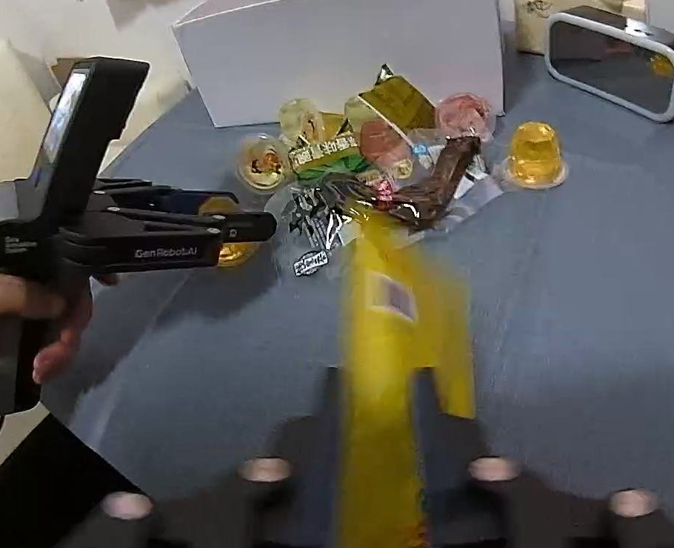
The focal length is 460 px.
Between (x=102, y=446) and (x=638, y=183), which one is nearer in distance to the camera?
(x=102, y=446)

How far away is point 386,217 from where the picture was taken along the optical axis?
27.4 centimetres

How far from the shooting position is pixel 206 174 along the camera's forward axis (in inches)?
15.08

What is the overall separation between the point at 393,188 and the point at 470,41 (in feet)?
0.443

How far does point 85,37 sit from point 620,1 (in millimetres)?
1251

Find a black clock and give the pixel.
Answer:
[621,65]

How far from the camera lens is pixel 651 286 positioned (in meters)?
0.208

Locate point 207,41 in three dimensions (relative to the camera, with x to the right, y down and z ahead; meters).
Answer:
(-0.119, -0.205, 0.357)

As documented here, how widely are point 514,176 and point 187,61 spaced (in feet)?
1.018

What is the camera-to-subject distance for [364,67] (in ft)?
1.118

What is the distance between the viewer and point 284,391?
0.749ft

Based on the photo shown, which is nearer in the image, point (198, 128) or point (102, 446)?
point (102, 446)

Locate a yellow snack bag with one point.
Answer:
(399, 347)

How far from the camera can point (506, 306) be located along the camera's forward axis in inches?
8.92

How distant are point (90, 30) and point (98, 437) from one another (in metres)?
1.164

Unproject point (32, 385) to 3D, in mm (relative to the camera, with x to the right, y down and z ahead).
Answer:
(-185, 67, 224)

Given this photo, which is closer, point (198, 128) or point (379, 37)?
point (379, 37)

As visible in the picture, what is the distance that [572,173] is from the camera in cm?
27.7

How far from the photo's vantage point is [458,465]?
8.0cm

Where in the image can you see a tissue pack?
(555, 6)
